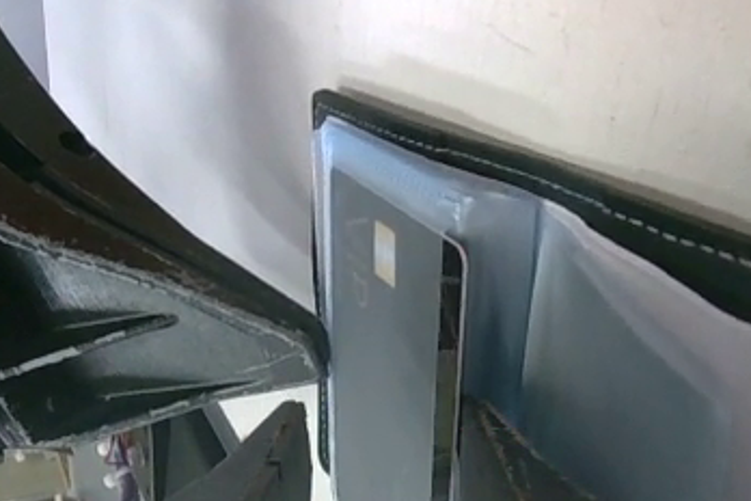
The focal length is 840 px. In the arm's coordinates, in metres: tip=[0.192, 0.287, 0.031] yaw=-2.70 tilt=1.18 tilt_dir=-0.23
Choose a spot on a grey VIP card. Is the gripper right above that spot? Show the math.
Grey VIP card: pixel (398, 275)
Spot straight below the gripper: (421, 409)
Gap right in the picture ≈ -0.003 m
Gap up in the picture ≈ 0.025 m
Picture right, in the arm's axes = (cos(yaw), sin(yaw)) = (cos(-2.70), sin(-2.70)) = (-0.904, -0.427)
Picture up, in the arm's axes = (-sin(yaw), cos(yaw)) = (0.427, -0.904)
Move = gap right × picture right + gap up × picture up = -0.003 × (-0.904, -0.427) + 0.025 × (0.427, -0.904) = (0.013, -0.021) m
Goal = tip + move = (0.192, 0.287) + (0.013, -0.021) = (0.205, 0.266) m
Length of the move = √(0.013² + (-0.021)²) = 0.025 m
Lined up (within 0.02 m)? 0.025 ≥ 0.02, so no
